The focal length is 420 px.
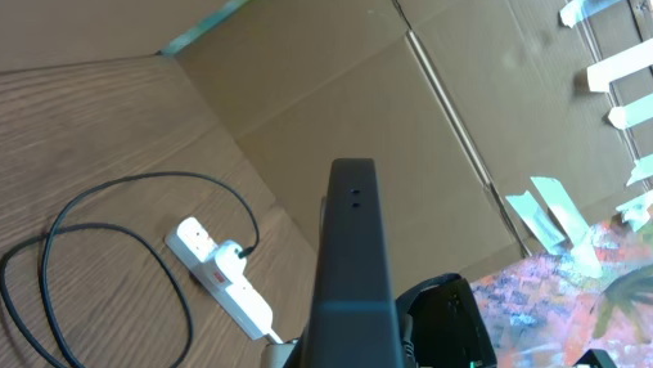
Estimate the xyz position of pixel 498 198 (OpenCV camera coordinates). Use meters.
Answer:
(0.393, 0.034, 0.928)

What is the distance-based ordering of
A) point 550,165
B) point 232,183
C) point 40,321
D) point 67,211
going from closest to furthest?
point 40,321, point 67,211, point 232,183, point 550,165

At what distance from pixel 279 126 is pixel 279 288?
0.35 metres

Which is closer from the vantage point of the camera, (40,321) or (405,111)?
(40,321)

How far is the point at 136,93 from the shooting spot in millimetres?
712

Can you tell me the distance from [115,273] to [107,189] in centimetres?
11.6

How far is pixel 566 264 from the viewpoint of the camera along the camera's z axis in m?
0.98

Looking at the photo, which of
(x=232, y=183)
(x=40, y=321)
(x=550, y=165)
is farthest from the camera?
(x=550, y=165)

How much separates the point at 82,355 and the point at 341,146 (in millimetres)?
635

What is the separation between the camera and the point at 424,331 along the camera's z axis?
252 millimetres

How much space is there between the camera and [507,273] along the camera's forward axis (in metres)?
1.00

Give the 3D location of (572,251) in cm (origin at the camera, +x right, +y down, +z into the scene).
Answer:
(59.8, 16.4, 96.5)

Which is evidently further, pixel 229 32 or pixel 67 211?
pixel 229 32

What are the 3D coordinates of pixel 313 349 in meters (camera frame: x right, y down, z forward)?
(-0.002, 0.026, 0.065)

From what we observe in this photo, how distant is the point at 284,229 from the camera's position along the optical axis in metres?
0.94

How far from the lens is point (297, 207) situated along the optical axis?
3.247 feet

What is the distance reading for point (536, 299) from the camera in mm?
1020

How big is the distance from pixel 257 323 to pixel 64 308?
27.1cm

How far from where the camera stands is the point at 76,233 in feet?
1.53

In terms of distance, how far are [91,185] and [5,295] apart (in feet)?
0.58

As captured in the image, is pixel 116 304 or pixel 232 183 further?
pixel 232 183

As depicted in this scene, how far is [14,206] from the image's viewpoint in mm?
422

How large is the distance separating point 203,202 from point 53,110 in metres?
0.25
